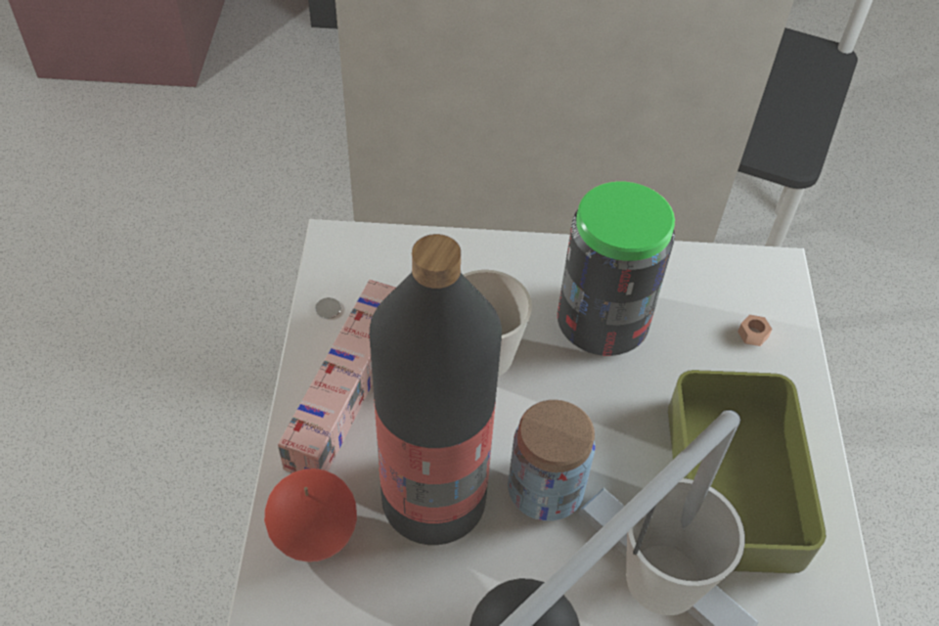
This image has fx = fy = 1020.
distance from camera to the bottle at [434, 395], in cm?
About 65.4 centimetres
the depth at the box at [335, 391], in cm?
About 86.6 centimetres
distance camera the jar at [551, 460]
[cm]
About 77.2 centimetres
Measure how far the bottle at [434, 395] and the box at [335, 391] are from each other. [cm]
About 23.1 centimetres
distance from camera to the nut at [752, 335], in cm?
About 95.5 centimetres
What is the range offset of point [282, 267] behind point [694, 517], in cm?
About 145.1 centimetres
